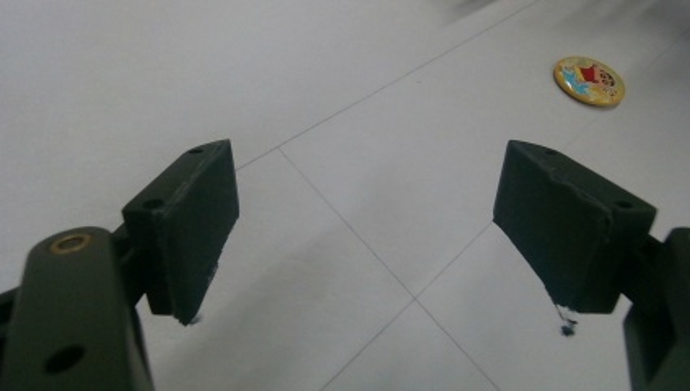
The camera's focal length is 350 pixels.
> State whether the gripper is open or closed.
The gripper is open, with a wide gap between its fingers.
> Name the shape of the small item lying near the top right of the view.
Round and flat, like a disc
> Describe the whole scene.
Two dark gripper fingers reach in from the left and right over a pale, whitish surface marked with thin straight lines. A small round badge with a yellowish, colorful design lies on the surface toward the upper right. Soft shadows fall across parts of the surface.
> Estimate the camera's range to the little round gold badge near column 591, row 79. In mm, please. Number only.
221
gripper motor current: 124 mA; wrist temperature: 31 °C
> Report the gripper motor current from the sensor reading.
124 mA
